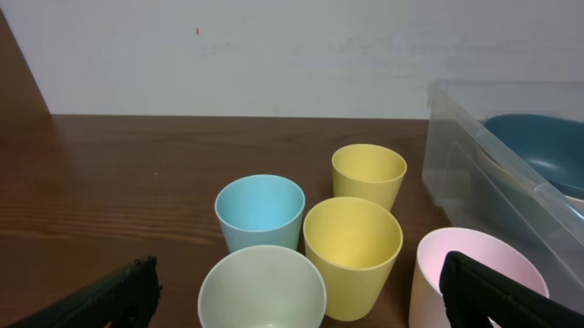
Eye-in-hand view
Which way is the pink cup, left or right of the gripper jaws? Tell me briefly.

The answer is right.

Please find the distance between the dark blue bowl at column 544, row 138 and the gripper's fingertips. (in millimetres) Tell me briefly.

About 426 mm straight-line.

How far left or right of the fingertips is the container at column 497, row 199? (in millimetres) Tell me briefly.

Close to 170 mm to the right.

how far forward must the claw go to be level with the container at column 497, row 199
(in millimetres) Tell me briefly.

That'd be 136 mm.

